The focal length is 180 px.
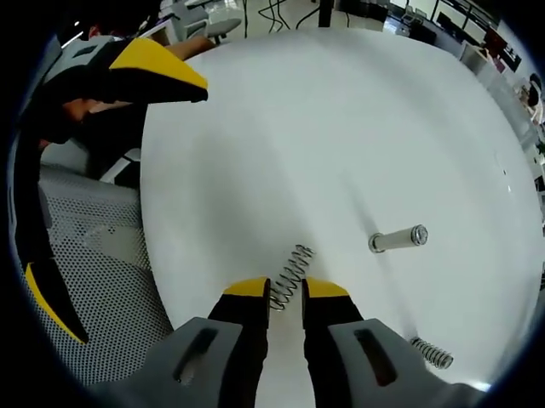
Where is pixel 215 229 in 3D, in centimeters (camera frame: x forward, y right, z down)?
(14.2, -5.3, 2.4)

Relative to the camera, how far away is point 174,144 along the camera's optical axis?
0.174 m

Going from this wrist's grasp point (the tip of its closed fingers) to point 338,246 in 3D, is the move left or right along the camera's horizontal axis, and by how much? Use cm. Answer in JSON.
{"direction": "right", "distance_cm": 4.1}

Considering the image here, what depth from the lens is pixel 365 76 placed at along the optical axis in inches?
7.76

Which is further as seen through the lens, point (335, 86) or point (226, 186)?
point (335, 86)

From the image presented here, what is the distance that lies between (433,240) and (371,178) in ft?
0.299

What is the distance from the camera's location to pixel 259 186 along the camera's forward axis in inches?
5.95

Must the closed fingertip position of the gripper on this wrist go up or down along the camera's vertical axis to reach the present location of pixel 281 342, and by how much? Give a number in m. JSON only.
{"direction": "down", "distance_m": 0.050}

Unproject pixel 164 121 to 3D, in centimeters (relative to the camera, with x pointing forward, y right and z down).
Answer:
(19.0, -15.4, -10.7)

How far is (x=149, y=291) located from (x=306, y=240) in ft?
0.552

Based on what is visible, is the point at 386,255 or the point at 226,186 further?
the point at 226,186

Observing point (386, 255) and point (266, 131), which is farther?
point (266, 131)

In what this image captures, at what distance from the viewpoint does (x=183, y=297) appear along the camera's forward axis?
12.5cm

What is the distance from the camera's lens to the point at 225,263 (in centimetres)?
13.3

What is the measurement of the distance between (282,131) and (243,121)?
0.045 metres

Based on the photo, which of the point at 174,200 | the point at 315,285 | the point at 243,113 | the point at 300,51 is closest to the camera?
the point at 315,285

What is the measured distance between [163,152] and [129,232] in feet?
0.324

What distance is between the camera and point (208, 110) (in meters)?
0.186

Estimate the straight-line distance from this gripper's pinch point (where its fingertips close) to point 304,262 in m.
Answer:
0.022

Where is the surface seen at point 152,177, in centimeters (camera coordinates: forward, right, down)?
(16.4, -14.2, -2.7)

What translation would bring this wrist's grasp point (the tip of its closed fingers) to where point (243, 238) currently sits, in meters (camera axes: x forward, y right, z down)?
(0.013, -0.033, -0.033)

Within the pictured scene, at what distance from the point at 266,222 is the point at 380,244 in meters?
0.089

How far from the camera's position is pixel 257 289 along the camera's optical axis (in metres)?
0.092

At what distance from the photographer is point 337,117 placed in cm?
17.0

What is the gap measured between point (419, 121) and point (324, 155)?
0.521 ft

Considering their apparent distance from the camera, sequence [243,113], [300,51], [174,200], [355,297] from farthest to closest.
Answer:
1. [300,51]
2. [243,113]
3. [174,200]
4. [355,297]

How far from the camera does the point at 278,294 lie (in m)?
0.124
